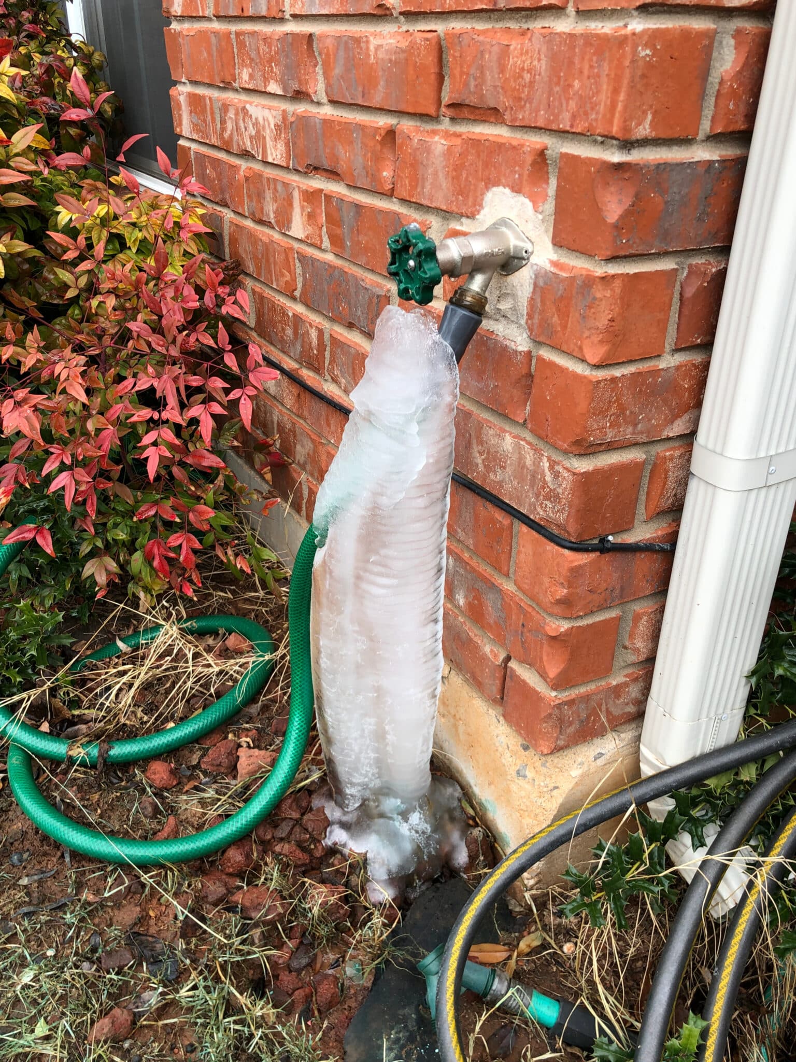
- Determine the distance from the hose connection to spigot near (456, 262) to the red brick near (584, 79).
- About 160mm, straight-line.
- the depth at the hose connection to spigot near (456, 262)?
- The depth is 897mm.
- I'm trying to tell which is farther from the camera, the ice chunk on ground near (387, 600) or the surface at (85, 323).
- Looks like the surface at (85, 323).
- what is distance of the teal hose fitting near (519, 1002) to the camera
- I'd say 993mm.
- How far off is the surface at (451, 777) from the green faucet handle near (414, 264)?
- Approximately 553mm.
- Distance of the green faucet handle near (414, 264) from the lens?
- I'd say 895mm.
